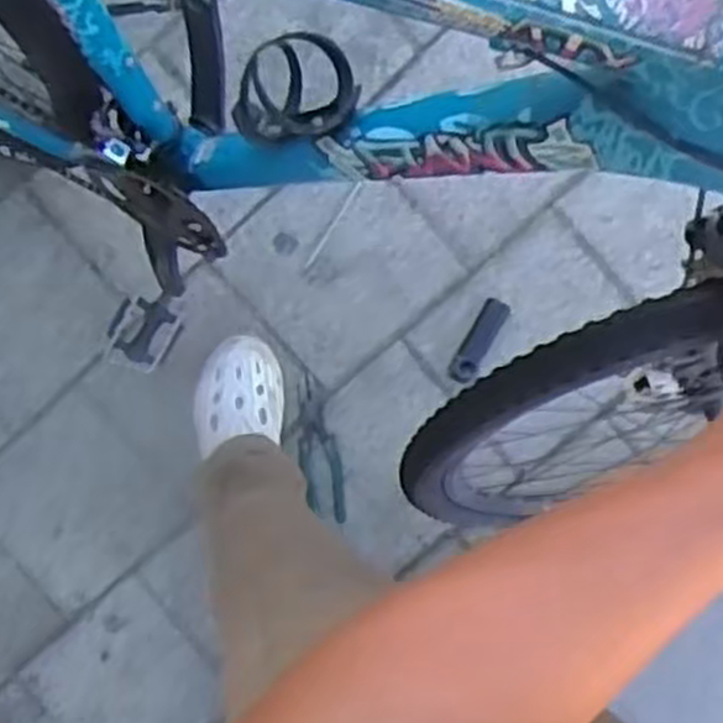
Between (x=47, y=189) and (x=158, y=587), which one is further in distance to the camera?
(x=47, y=189)

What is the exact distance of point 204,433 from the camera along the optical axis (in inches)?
44.45

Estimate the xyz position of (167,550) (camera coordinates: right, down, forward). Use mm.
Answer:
(-244, 235, 1154)

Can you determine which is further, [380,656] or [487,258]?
[487,258]

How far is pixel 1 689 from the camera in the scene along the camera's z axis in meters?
1.146

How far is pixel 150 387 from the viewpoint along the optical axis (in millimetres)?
1174

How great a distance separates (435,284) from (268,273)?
206 millimetres

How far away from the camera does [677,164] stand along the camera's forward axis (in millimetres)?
549

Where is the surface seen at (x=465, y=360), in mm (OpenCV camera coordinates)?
(121, 4, 1199)

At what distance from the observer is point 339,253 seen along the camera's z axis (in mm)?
1227

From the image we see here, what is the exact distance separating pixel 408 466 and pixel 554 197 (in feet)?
1.540

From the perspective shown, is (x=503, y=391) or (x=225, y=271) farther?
(x=225, y=271)

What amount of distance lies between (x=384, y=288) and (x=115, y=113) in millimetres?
406

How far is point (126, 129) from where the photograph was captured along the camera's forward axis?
36.66 inches

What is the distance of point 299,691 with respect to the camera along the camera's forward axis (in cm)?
29.8

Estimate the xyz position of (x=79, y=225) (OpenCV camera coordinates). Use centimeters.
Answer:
(-36.6, -17.0, 124.4)

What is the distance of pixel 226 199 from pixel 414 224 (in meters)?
0.235

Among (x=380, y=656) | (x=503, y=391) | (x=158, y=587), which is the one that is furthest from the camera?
(x=158, y=587)

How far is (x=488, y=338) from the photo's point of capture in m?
1.200

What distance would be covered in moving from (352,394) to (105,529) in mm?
358

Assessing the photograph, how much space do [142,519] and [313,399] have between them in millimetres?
266

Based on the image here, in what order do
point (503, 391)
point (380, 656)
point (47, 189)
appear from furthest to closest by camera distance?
point (47, 189) → point (503, 391) → point (380, 656)

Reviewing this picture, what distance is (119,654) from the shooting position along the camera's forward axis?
1163mm
